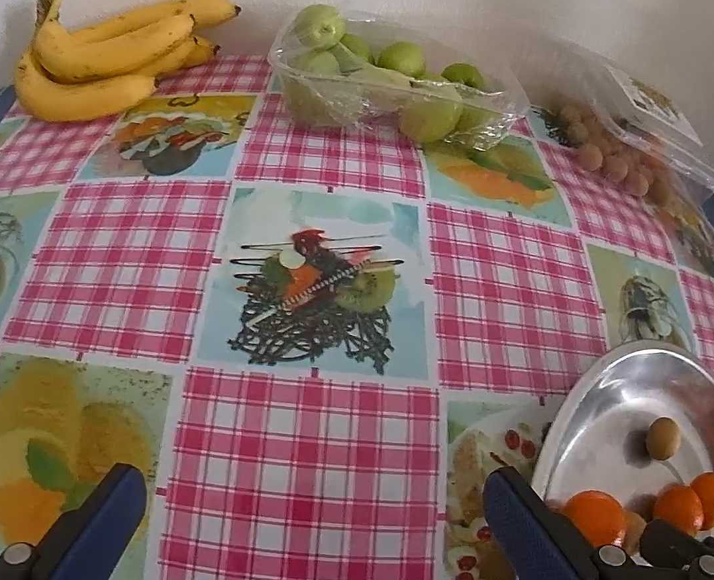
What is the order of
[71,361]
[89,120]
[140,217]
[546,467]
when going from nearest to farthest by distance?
[546,467], [71,361], [140,217], [89,120]

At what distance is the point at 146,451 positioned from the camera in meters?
0.159

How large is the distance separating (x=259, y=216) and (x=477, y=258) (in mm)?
136

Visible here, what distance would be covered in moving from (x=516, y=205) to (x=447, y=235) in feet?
0.233

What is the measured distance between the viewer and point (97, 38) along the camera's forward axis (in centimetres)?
25.7

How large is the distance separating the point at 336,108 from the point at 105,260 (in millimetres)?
181

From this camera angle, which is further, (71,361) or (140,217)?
(140,217)

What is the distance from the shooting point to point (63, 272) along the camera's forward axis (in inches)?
7.93

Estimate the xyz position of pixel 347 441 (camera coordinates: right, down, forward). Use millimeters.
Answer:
(-4, 69, 177)

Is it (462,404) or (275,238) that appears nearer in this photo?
(462,404)

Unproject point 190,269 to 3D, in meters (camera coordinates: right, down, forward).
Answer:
(-0.092, -0.013, 0.214)

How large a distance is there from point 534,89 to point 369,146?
237 mm

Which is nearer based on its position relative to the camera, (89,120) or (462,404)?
(462,404)

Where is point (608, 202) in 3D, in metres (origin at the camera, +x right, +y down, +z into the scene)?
(0.226, -0.085, 0.311)

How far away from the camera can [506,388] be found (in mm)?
204

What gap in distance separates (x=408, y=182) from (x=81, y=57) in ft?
0.964

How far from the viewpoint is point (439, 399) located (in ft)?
0.639

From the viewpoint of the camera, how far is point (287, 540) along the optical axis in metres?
0.150

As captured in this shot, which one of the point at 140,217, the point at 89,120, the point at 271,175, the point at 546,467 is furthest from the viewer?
the point at 89,120

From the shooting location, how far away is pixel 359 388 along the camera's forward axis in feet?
0.629

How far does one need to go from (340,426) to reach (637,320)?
0.230m

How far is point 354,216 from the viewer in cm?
24.9

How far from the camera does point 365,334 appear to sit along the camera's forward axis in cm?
20.9
